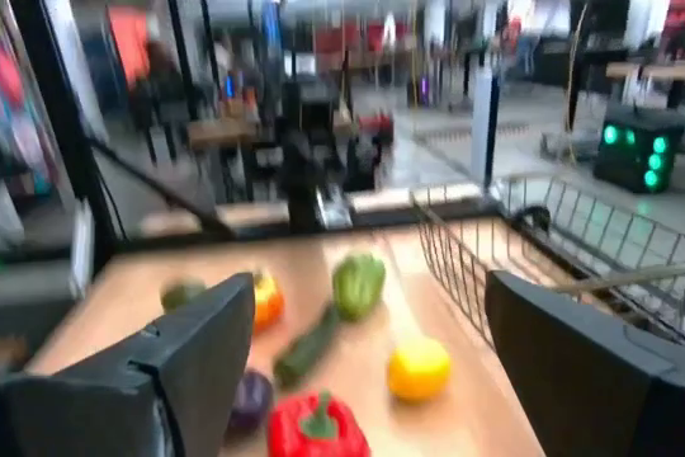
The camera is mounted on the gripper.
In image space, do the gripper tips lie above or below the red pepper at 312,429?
above
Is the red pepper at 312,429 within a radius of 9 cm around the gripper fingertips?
nope
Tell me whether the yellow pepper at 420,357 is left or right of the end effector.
right
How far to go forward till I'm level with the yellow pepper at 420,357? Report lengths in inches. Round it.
9 in
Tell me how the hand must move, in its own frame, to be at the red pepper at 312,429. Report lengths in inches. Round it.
left: 1 in, then down: 7 in, then forward: 5 in
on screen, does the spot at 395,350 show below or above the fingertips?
below
